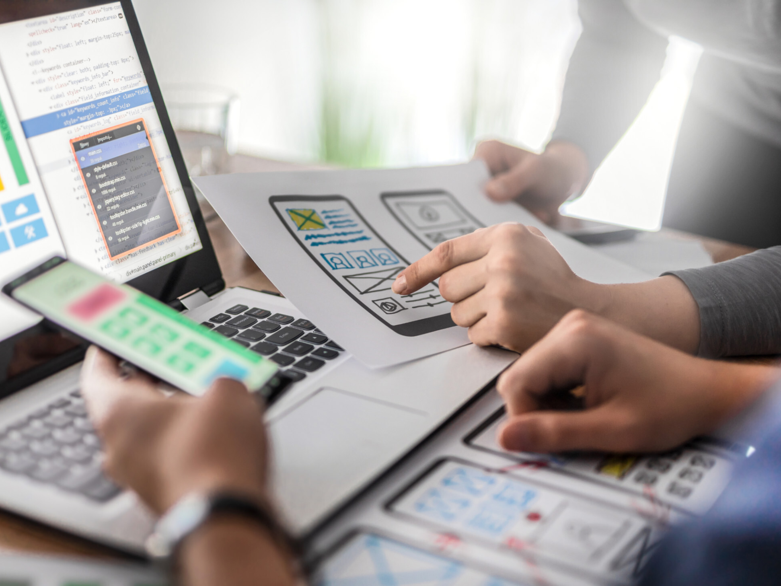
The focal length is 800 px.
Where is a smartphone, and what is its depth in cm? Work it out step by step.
Location: (142, 329)
Opposite edges: (18, 278), (283, 391)
Size in pixels = sqrt((283 - 18)^2 + (391 - 278)^2) = 288 px
True size ≈ 13.1 cm
Distance from the camera = focal length * true size / size in pixels = 800 * 13.1 / 288 = 36.4 cm
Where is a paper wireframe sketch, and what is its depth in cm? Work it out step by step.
Location: (372, 248)
Opposite edges: (227, 225), (647, 276)
Size in pixels = sqrt((647 - 227)^2 + (276 - 225)^2) = 423 px
True size ≈ 26.4 cm
Distance from the camera = focal length * true size / size in pixels = 800 * 26.4 / 423 = 49.9 cm
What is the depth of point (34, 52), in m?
0.431
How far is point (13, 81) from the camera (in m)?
0.421
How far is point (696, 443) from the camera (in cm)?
35.2
